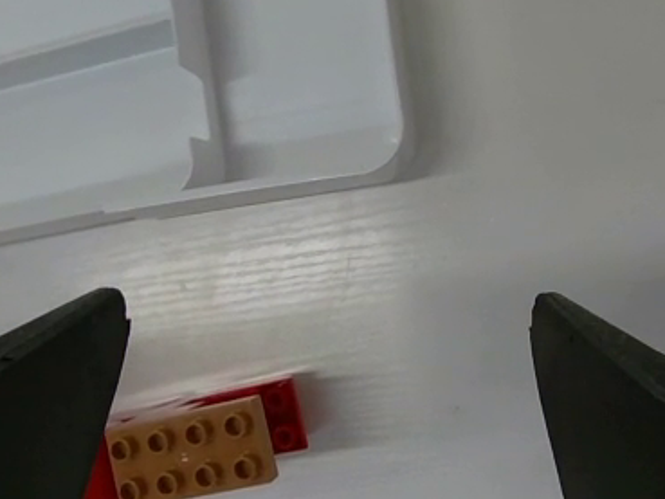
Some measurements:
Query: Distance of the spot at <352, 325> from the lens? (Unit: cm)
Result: 32.4
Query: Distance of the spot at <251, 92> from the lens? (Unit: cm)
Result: 33.4
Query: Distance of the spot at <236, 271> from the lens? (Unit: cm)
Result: 33.8
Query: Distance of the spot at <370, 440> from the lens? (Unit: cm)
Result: 32.2
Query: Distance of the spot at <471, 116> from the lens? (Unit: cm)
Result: 31.0
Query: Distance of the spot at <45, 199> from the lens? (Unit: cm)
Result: 36.1
